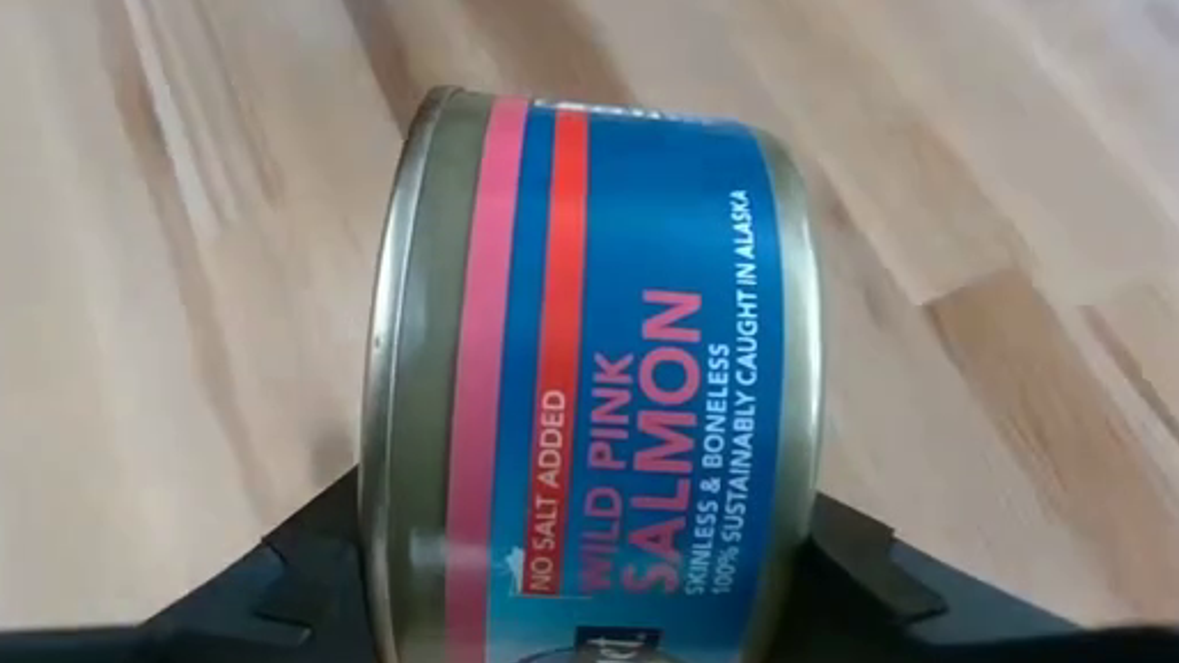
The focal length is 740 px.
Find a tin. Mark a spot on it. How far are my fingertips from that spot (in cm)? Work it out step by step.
Where the fingertips would meet: pixel (566, 477), depth ≈ 10.9 cm
Tin: pixel (590, 423), depth ≈ 6.9 cm
Ahead = object depth - fingertip depth = 6.9 - 10.9 = -4.0 cm
Right of the fingertips ≈ -0.2 cm
Down from the fingertips ≈ -1.2 cm
Total distance = √(ahead² + right² + down²) = √((-4.0)² + (-0.2)² + (-1.2)²) = 4.2 cm
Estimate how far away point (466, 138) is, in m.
0.079
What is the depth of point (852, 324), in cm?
25.2
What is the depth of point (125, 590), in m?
0.251
